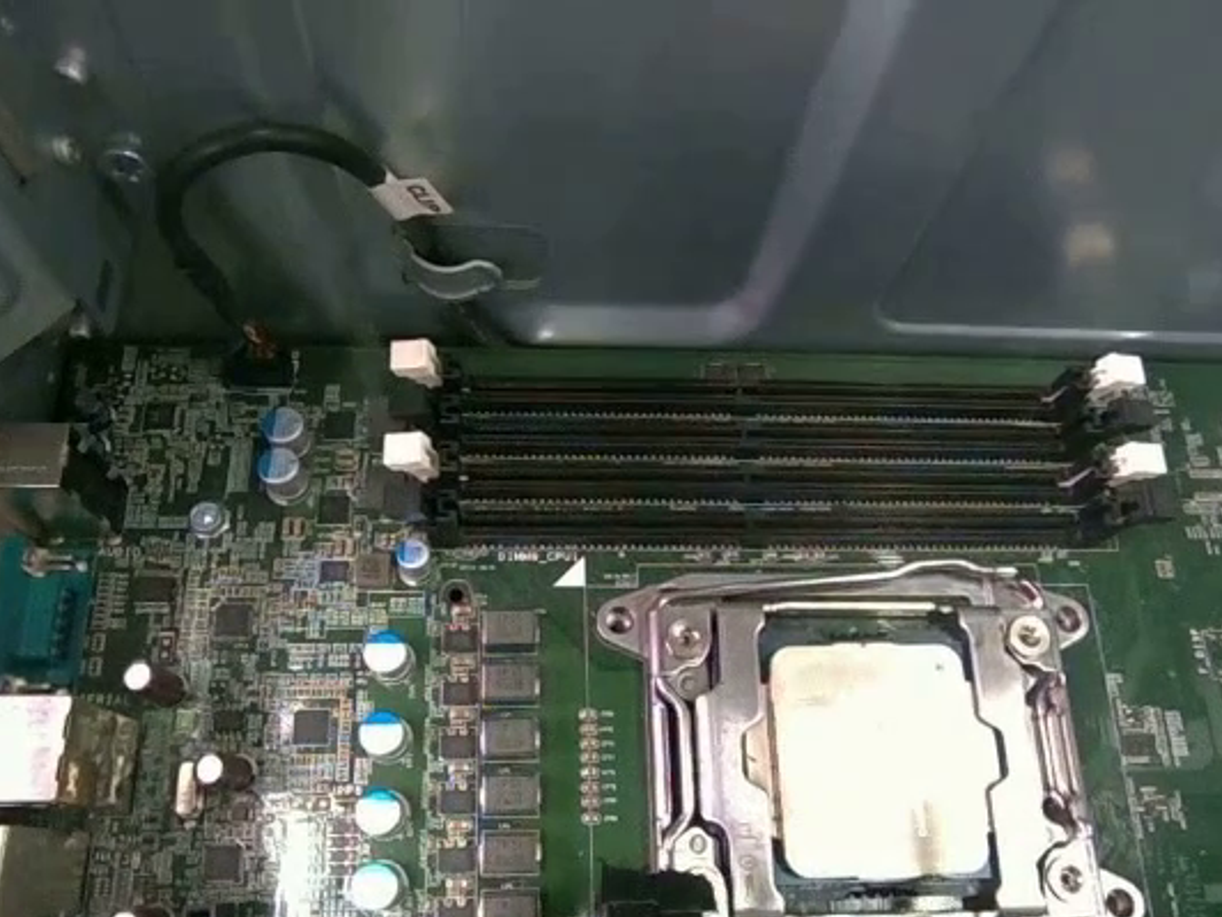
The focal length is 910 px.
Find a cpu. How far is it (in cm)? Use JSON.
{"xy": [876, 759], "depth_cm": 17.1}
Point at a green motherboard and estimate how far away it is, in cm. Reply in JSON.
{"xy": [283, 759], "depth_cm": 17.0}
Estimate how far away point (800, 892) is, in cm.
16.5
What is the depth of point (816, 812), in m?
0.167
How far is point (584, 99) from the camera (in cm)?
14.4
